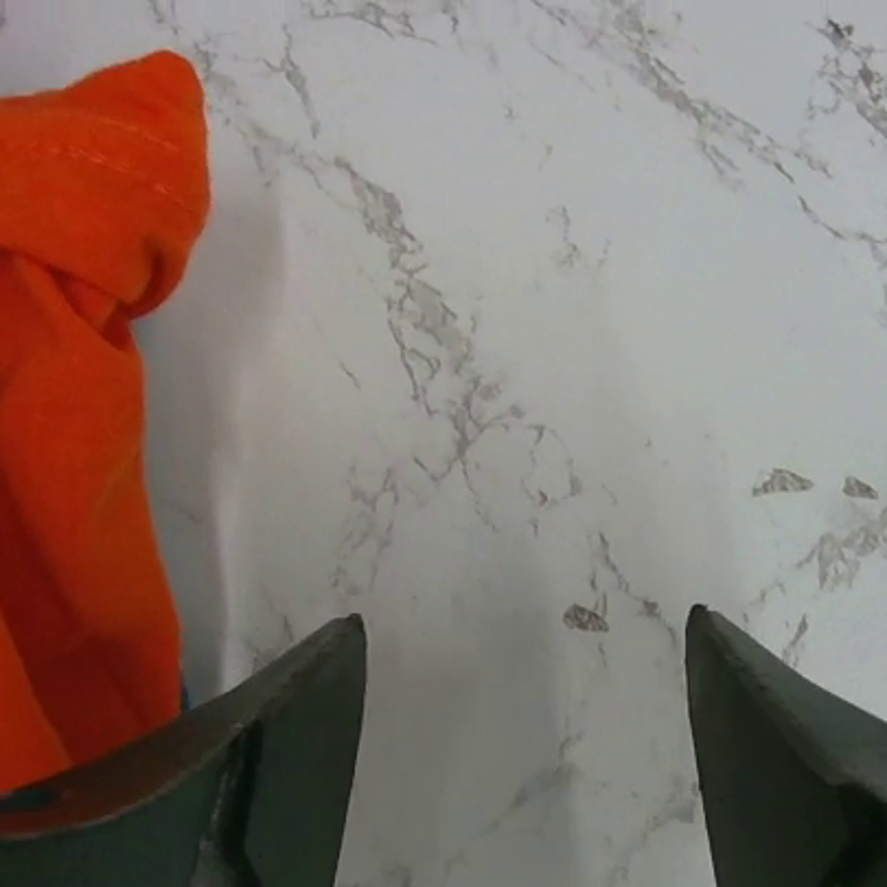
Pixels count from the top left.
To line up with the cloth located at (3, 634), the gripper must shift left.
